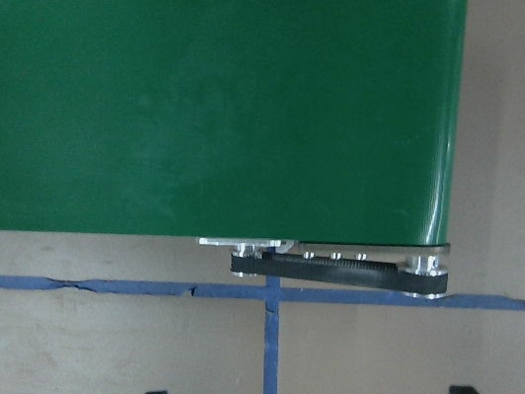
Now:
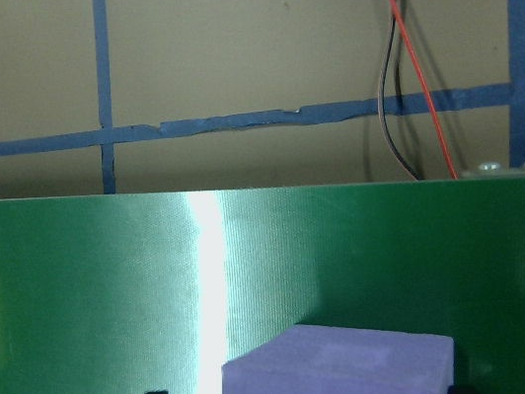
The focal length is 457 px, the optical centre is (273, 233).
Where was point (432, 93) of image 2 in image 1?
out of view
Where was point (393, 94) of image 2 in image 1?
out of view
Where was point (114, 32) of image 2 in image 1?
out of view
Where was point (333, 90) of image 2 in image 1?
out of view
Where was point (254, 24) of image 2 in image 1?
out of view
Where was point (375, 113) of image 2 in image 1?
out of view
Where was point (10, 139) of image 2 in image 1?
out of view
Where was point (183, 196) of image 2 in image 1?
out of view
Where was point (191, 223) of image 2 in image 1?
out of view
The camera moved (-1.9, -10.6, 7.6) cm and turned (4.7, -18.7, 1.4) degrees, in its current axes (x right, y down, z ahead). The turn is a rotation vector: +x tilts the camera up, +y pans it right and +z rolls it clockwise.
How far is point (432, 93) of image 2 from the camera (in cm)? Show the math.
In image 1: out of view, so can't triangulate
Estimated depth ≈ 22.1 cm
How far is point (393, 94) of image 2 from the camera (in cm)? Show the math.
In image 1: out of view, so can't triangulate
Estimated depth ≈ 22.8 cm
